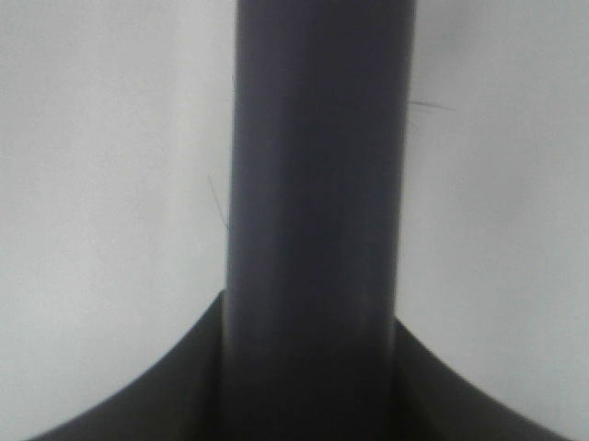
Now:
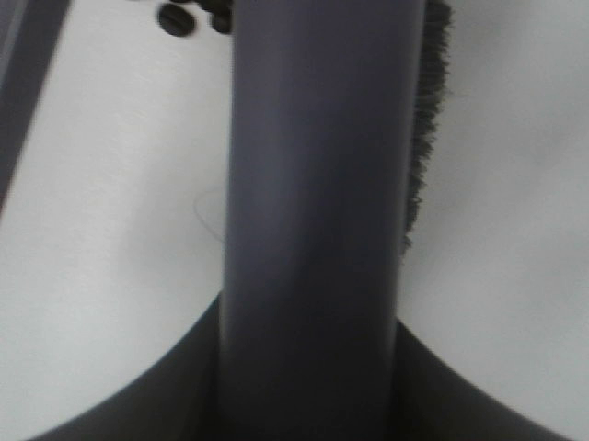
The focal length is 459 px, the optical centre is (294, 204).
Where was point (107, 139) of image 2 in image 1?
out of view
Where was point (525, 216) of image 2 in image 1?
[129, 35]
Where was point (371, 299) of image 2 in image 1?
on the gripper
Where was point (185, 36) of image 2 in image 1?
out of view
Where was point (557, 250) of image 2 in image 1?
[169, 57]
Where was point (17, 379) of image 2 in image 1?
out of view
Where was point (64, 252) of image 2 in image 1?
out of view
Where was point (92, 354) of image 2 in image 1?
out of view
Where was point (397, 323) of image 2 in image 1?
on the gripper
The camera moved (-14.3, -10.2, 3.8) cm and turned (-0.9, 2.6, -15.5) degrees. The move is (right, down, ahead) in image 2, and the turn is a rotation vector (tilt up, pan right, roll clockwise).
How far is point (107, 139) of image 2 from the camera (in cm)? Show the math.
In image 1: out of view, so can't triangulate
Depth by eye: about 14.9 cm
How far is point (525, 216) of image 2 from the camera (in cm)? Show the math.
In image 1: (129, 35)
Lens distortion: small
With the camera's turn undone = (129, 35) rotated by (0.9, -2.6, 15.5) degrees = (158, -18)
Disparity in x = 158 - 525 = -367 px
Pixels from centre = 158 - 294 = -136 px
Depth = (focal length * move right - pixels from centre * move ahead) / disparity = (459 * (-14.3) - (-136) * 3.8) / (-367) = (-6563.7 - (-516.8)) / (-367) = -6046.9 / (-367) = 16.5 cm
